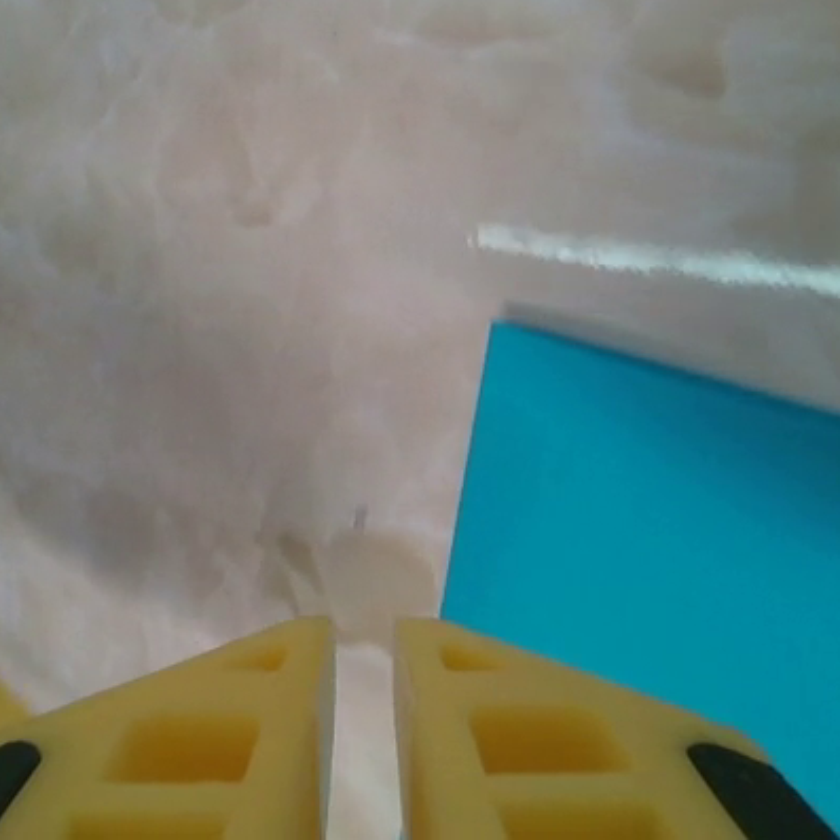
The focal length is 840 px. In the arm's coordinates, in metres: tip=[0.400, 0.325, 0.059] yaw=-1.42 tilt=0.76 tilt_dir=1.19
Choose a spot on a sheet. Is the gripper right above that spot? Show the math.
Sheet: pixel (743, 565)
Spot straight below the gripper: (563, 542)
Error right in the image ≈ 0.027 m
Error up in the image ≈ 0.002 m
Image right, in the arm's axes = (cos(yaw), sin(yaw)) = (cos(-1.42), sin(-1.42)) = (0.150, -0.989)
Image up, in the arm's axes = (-sin(yaw), cos(yaw)) = (0.989, 0.150)
Move = error right × image right + error up × image up = 0.027 × (0.150, -0.989) + 0.002 × (0.989, 0.150) = (0.006, -0.026) m
Target = tip + move = (0.400, 0.325) + (0.006, -0.026) = (0.406, 0.299) m
Length of the move = √(0.006² + (-0.026)²) = 0.027 m
Lined up (within 0.02 m)? 0.027 ≥ 0.02, so no
